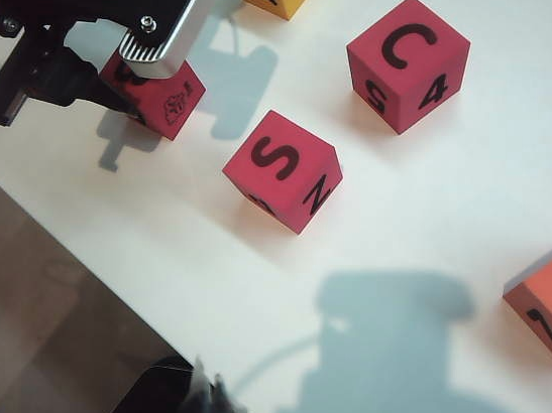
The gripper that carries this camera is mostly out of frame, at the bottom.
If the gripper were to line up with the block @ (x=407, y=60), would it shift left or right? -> right
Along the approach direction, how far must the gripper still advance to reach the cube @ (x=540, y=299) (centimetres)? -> 11 cm
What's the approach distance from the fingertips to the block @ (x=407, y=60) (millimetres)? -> 220 mm
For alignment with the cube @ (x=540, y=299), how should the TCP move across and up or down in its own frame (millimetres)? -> right 142 mm; down 66 mm
